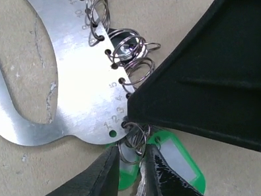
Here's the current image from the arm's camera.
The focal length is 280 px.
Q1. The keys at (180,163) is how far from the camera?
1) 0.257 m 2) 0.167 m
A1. 2) 0.167 m

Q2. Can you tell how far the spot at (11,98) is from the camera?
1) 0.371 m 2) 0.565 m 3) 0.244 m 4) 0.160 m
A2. 4) 0.160 m

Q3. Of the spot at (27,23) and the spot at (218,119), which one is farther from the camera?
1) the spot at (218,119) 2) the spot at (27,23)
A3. 2) the spot at (27,23)

